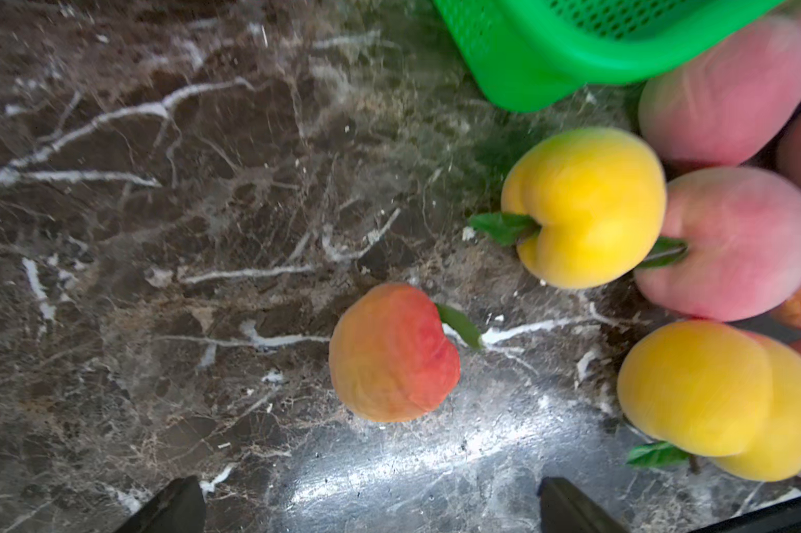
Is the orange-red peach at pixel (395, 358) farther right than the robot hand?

Yes

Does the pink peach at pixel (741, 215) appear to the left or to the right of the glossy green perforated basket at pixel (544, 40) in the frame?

Right

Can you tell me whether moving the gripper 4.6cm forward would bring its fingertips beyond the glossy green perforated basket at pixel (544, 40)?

No

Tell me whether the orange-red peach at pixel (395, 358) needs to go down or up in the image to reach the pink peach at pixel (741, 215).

Up

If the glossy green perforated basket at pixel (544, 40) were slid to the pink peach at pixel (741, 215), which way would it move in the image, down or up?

Down

